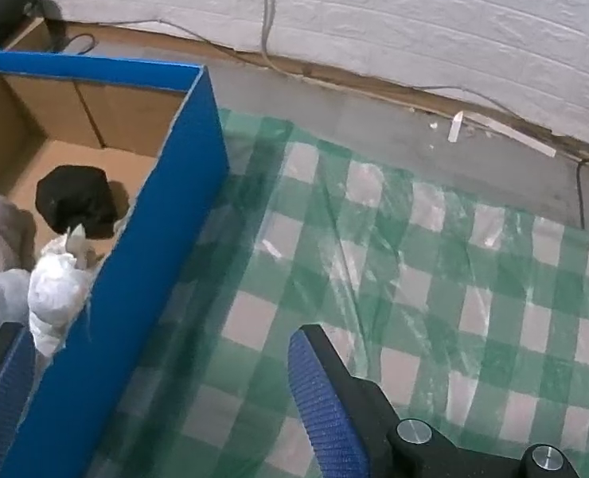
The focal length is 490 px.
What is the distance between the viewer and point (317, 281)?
354 mm

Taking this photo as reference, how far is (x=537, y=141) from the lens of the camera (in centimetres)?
90.4

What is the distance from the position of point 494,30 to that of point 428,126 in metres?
0.240

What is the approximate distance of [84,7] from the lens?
3.365ft

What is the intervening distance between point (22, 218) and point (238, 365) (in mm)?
227

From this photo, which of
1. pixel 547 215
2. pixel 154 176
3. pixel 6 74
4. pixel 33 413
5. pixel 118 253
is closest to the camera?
pixel 33 413

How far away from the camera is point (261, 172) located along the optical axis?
1.298 ft

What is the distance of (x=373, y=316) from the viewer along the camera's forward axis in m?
0.349

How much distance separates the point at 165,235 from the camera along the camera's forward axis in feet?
1.010

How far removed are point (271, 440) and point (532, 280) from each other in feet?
0.770

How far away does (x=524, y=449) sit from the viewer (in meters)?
0.309

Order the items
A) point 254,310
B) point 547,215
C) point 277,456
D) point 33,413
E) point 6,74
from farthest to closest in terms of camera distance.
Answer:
point 547,215, point 6,74, point 254,310, point 277,456, point 33,413

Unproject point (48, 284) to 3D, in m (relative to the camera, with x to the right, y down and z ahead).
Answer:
(-0.119, 0.024, 0.218)

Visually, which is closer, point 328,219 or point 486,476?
point 486,476

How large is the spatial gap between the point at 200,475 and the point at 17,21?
1.101 m

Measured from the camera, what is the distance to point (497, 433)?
0.315 m

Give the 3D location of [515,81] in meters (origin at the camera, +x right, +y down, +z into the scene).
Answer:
(0.435, -0.279, 0.833)

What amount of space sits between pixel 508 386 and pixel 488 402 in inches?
0.82

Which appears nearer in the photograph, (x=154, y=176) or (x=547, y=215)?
(x=154, y=176)

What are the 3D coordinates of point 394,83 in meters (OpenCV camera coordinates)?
(0.214, -0.305, 0.952)

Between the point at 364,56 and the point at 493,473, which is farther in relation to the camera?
the point at 364,56

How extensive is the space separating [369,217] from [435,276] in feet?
0.227

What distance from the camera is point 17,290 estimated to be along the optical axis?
272 mm
